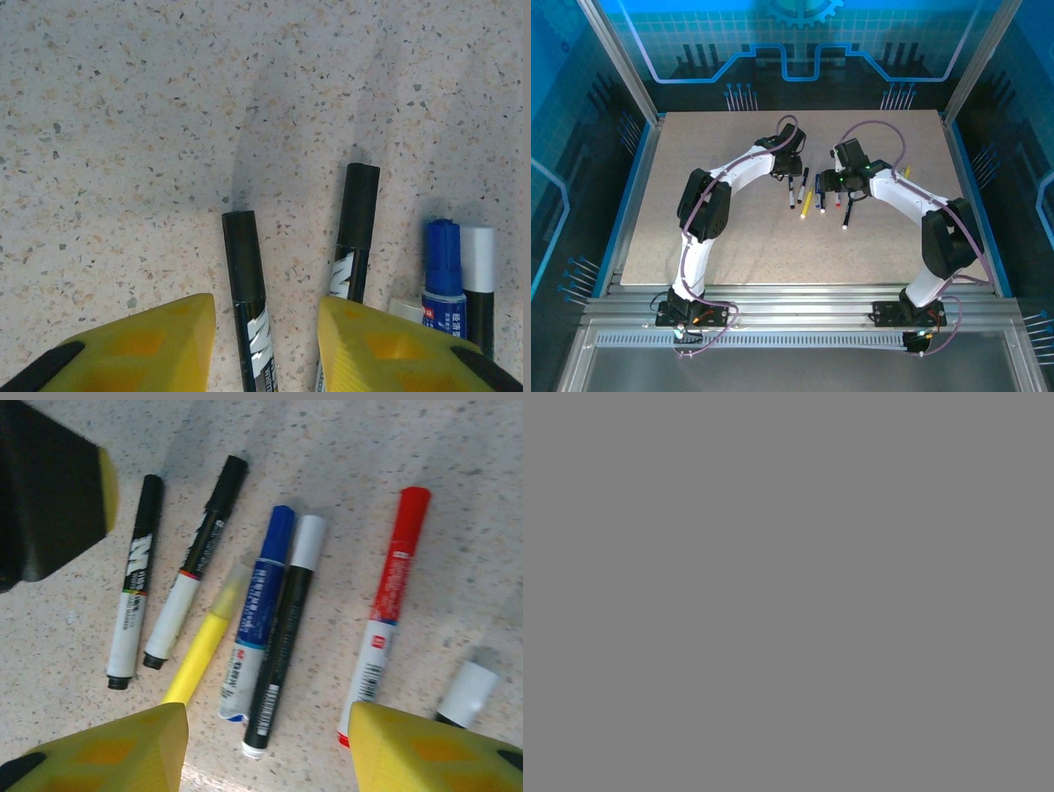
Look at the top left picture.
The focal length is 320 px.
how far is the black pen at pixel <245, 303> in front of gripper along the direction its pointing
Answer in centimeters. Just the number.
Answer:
3.2
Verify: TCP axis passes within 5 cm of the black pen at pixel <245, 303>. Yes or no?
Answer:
Yes
